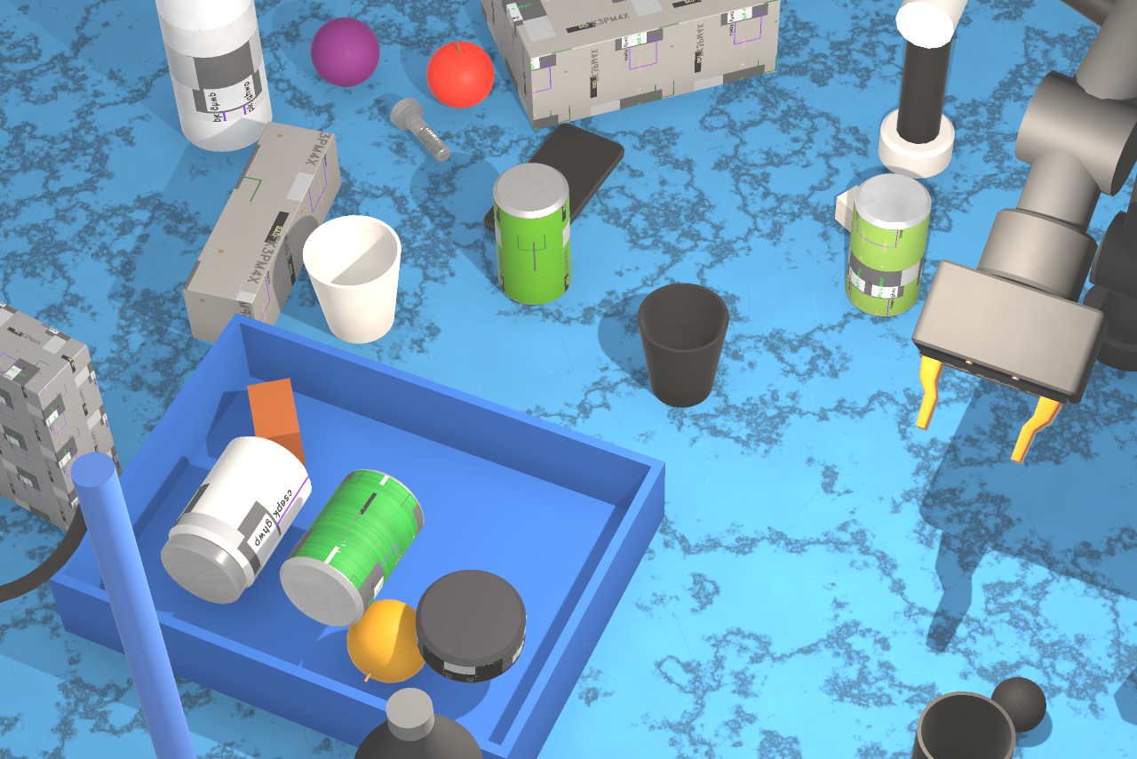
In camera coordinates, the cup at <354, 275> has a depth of 215 cm.
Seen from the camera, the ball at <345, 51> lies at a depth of 229 cm.
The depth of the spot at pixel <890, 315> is 213 cm.
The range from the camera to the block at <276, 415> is 202 cm.
